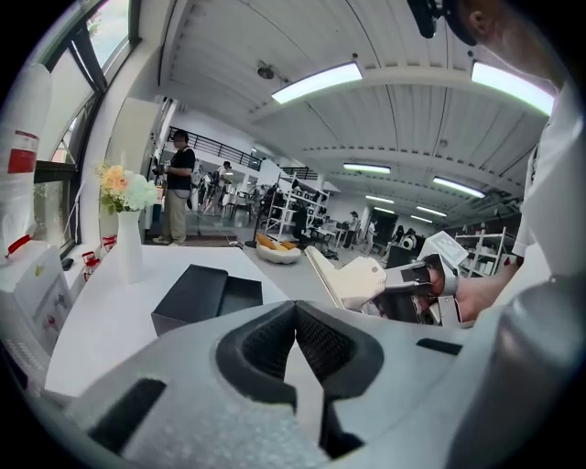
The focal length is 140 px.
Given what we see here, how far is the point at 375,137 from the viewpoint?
2214 millimetres

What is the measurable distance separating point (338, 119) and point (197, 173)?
103.33 inches

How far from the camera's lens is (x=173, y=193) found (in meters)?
1.60

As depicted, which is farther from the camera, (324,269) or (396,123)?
(396,123)

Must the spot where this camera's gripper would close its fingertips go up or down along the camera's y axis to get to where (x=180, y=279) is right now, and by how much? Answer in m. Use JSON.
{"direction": "down", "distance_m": 0.080}

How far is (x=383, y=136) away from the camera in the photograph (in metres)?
2.06

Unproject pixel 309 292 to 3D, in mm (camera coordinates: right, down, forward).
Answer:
(259, 888, 1990)

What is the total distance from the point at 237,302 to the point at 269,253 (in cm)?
214.5

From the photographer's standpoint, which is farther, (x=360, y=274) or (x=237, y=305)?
(x=237, y=305)

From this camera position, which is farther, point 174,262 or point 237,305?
point 174,262

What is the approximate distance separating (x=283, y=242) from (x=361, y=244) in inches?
138.54

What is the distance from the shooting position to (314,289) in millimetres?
2107

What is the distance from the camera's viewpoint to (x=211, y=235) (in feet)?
8.37

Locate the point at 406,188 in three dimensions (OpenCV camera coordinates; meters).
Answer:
(3.931, -1.594, 3.884)

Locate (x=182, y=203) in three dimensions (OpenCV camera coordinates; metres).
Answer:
(-1.670, -0.460, 1.751)

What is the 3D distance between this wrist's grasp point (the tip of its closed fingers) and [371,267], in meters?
0.11

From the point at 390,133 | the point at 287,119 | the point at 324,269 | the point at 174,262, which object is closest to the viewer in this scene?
the point at 324,269

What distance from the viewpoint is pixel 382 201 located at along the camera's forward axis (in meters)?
4.89

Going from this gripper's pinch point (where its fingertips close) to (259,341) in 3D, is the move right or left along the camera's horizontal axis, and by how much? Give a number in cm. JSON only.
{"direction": "left", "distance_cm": 2.8}

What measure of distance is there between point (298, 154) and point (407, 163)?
3084 millimetres

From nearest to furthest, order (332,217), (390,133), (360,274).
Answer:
(360,274), (390,133), (332,217)

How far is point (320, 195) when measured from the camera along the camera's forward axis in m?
4.56

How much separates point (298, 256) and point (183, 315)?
256.7cm

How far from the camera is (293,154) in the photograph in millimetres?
3954

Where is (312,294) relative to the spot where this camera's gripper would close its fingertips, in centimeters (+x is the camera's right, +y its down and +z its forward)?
(28.9, 85.0, 184.5)

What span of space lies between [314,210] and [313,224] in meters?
0.50

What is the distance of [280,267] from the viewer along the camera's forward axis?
2515 millimetres
